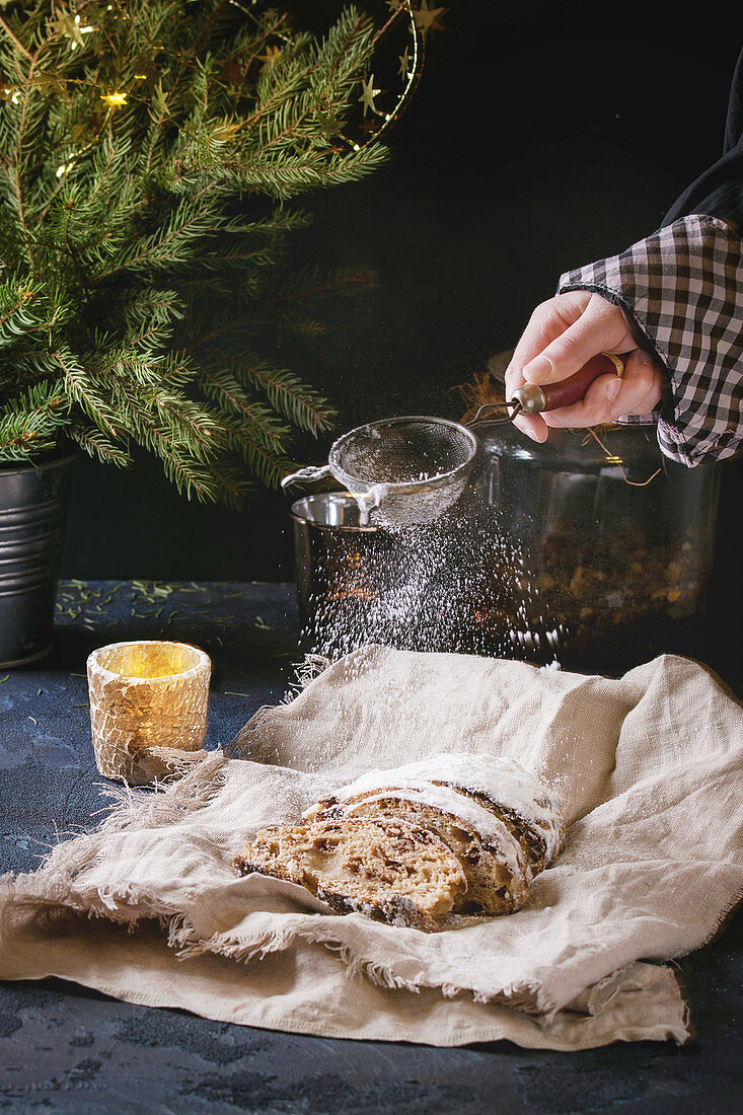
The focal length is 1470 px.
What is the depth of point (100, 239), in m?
0.923
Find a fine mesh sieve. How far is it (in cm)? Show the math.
Location: (432, 449)
Edge pixels: (285, 487), (622, 366)
Apparent size = √((622 - 285)² + (487 - 366)²) = 358 px
Physical size ≈ 22.2 cm
Distance from the camera = focal length · physical size / apparent size = 1470 · 22.2 / 358 = 91.2 cm
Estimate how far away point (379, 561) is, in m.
0.967
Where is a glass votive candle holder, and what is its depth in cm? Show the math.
Location: (146, 700)
Edge pixels: (95, 754), (197, 647)
Apparent size = √((197 - 95)² + (754 - 647)²) = 148 px
Physical size ≈ 8.2 cm
Distance from the camera = focal length · physical size / apparent size = 1470 · 8.2 / 148 = 81.4 cm
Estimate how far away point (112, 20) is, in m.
0.917
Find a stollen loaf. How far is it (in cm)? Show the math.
Location: (413, 822)
Edge pixels: (234, 865), (563, 824)
Apparent size = √((563 - 234)² + (865 - 824)²) = 332 px
Physical size ≈ 15.8 cm
Distance from the camera = focal length · physical size / apparent size = 1470 · 15.8 / 332 = 70.0 cm
